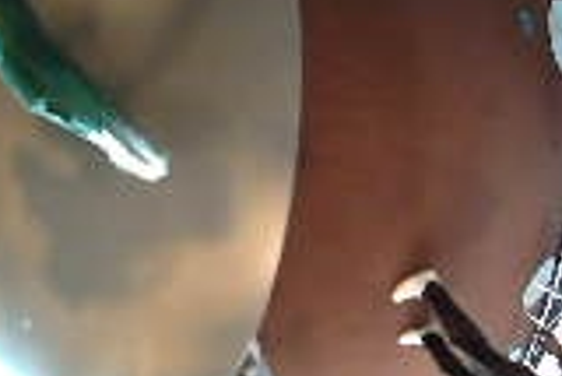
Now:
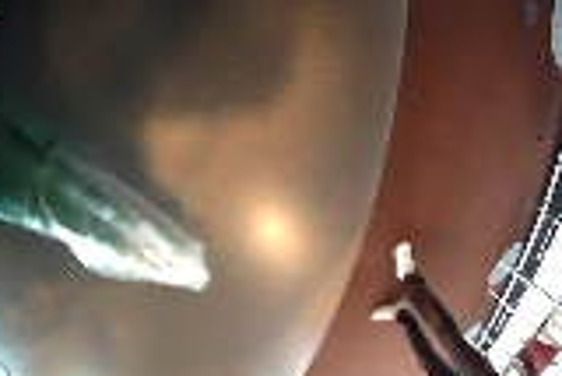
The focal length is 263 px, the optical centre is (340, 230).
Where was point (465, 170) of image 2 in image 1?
[482, 187]
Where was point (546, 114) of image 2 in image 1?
[558, 122]
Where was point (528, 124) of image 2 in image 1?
[541, 135]
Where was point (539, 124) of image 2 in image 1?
[552, 133]
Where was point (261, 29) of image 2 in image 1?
[204, 51]
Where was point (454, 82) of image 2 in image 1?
[458, 102]
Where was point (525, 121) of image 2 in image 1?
[537, 133]
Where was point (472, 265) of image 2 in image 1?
[504, 287]
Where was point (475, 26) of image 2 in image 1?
[471, 46]
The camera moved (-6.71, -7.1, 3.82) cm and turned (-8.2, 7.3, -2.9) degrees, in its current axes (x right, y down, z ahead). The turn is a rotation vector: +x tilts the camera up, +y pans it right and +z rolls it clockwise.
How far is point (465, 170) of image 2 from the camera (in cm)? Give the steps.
Match in image 1: (482, 187)
Lens distortion: too large to triangulate
Depth by eye ≈ 146.0 cm
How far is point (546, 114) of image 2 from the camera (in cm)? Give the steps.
Match in image 1: (558, 122)
Lens distortion: too large to triangulate
Depth by eye ≈ 165.5 cm
